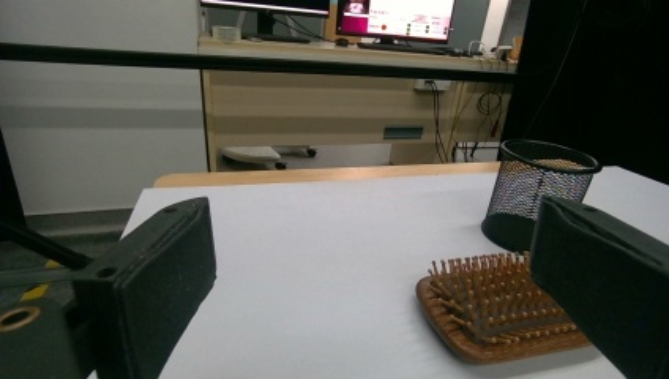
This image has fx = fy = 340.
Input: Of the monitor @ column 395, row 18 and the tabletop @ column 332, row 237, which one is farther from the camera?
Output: The monitor
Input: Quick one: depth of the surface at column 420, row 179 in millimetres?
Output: 512 mm
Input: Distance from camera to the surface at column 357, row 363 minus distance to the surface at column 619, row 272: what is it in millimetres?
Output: 151 mm
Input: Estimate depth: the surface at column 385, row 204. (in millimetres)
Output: 428 mm
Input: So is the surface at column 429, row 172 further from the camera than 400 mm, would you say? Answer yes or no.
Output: Yes
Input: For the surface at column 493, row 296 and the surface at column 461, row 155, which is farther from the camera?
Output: The surface at column 461, row 155
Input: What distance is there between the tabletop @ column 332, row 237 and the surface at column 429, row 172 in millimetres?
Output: 298 mm
